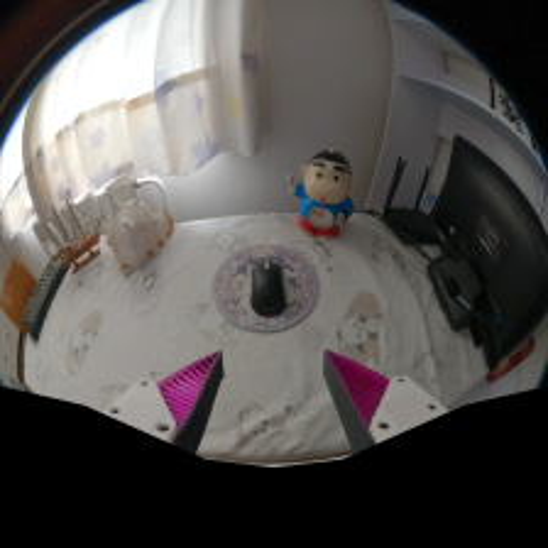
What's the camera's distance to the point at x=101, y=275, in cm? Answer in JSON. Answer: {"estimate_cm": 44.4}
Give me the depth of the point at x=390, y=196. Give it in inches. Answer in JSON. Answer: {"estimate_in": 22.0}
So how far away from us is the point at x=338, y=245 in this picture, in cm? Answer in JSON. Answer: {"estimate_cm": 53.5}
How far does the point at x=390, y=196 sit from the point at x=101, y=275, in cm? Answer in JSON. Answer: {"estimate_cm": 87.5}
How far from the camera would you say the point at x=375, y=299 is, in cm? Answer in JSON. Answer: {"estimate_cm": 43.8}
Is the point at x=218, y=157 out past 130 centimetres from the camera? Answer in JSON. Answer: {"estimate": false}
